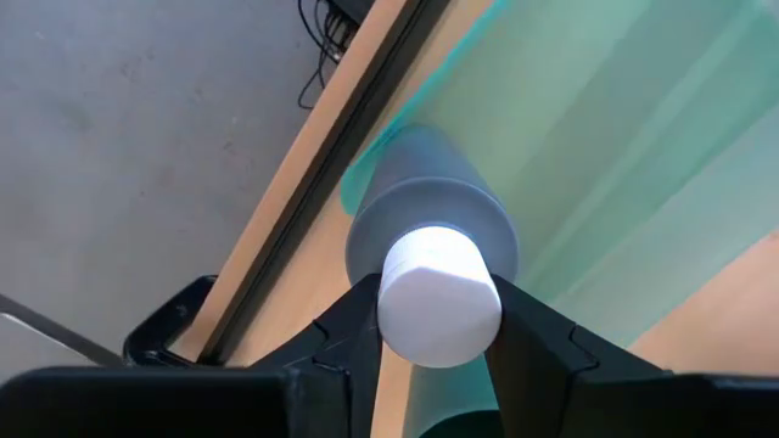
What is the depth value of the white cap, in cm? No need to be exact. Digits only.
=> 8
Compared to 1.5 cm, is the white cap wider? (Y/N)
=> Y
